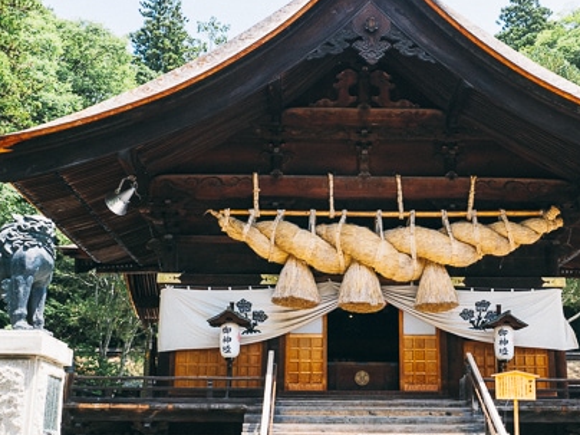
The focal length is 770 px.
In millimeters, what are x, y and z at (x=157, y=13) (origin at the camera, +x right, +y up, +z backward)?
(-7216, 11158, -42826)

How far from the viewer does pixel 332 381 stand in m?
12.6

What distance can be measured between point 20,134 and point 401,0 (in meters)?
4.83

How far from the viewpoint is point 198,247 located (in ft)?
39.1

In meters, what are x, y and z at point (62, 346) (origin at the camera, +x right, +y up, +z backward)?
(-1.71, -0.98, -5.94)

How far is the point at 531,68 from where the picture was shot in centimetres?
997

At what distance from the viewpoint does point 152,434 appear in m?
10.3

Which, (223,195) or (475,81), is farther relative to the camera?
(223,195)

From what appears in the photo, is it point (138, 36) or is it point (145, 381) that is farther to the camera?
point (138, 36)

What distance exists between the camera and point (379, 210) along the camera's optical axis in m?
11.1

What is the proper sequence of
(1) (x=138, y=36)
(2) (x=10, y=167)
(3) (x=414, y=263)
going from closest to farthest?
(2) (x=10, y=167) < (3) (x=414, y=263) < (1) (x=138, y=36)

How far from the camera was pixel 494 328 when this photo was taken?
10.8 m

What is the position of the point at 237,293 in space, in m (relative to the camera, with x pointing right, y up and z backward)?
(-0.76, -1.12, -11.37)

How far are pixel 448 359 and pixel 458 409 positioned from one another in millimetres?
1515

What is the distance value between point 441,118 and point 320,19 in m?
2.39

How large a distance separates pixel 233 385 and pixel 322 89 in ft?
14.7

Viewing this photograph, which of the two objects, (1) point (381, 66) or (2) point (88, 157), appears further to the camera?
(1) point (381, 66)

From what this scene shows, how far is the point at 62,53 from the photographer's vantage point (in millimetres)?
31029

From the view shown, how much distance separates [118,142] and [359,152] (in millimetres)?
3569

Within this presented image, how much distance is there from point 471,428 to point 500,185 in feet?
12.1

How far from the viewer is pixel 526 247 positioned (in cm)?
1179

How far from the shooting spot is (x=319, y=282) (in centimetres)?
1138

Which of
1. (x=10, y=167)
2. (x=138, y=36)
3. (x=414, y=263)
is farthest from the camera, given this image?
(x=138, y=36)
